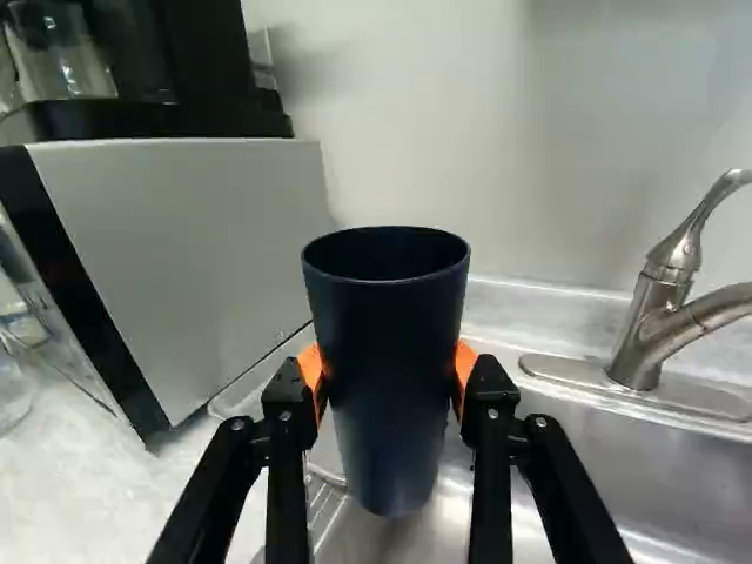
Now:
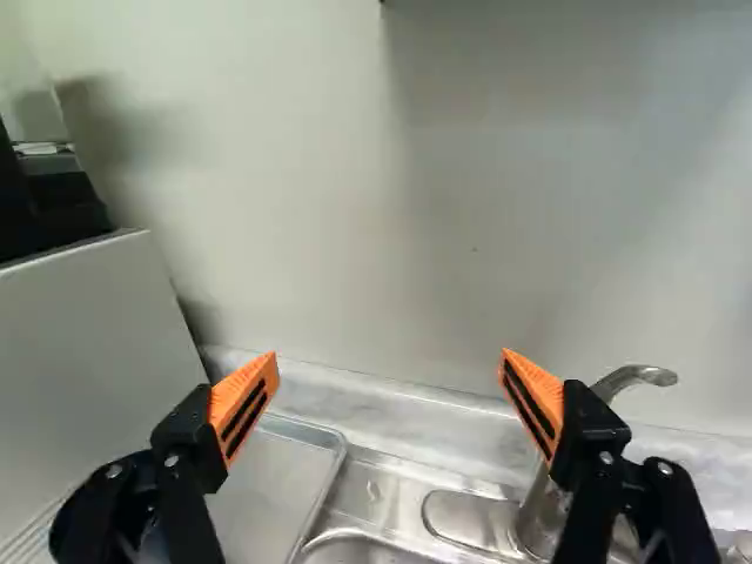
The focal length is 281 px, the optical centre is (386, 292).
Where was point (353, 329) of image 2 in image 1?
[460, 227]
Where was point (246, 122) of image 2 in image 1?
[396, 50]
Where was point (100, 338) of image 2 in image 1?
[290, 208]
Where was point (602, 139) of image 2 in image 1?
[694, 36]
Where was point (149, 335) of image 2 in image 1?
[312, 219]
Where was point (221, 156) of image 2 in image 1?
[371, 82]
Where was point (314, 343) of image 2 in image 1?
hidden
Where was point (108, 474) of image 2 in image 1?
on the gripper
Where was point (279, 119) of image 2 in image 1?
[425, 44]
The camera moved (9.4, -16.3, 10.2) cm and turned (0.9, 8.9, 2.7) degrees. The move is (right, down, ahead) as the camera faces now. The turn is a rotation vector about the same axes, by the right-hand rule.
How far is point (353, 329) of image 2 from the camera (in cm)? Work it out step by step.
Same point in image 1: (460, 227)
Lens distortion: small
With the camera's turn undone = (460, 227) rotated by (-0.9, -8.9, -2.7) degrees = (412, 231)
Shift in y = 231 - 329 = -98 px
Pixels from centre = 231 - 292 = -61 px
Depth = (focal length * move down - pixels from centre * move ahead) / shift = (281 * (-16.3) - (-61) * 10.2) / (-98) = (-4580.3 - (-622.2)) / (-98) = -3958.1 / (-98) = 40.4 cm
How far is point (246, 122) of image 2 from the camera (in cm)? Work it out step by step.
Same point in image 1: (396, 50)
Lens distortion: small
With the camera's turn undone = (396, 50) rotated by (-0.9, -8.9, -2.7) degrees = (341, 56)
Shift in x = 341 - 246 = 95 px
Pixels from centre = 341 - 386 = -45 px
Depth = (focal length * move right - pixels from centre * move ahead) / shift = (281 * 9.4 - (-45) * 10.2) / 95 = (2641.4 - (-459)) / 95 = 3100.4 / 95 = 32.6 cm
